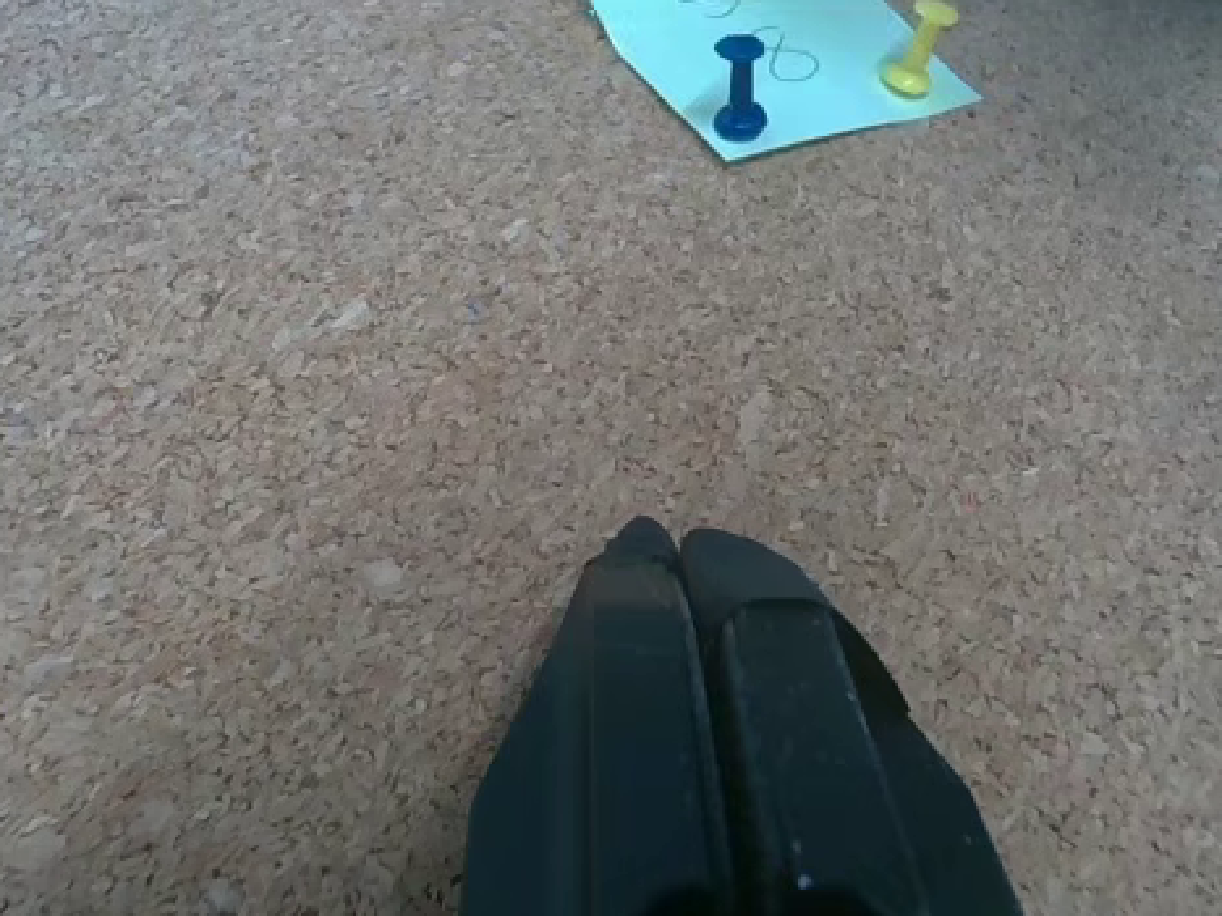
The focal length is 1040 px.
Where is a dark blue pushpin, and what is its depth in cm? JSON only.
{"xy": [741, 119], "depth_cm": 14.7}
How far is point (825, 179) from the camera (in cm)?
14.7
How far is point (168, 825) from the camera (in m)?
0.088
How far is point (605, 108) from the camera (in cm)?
15.2
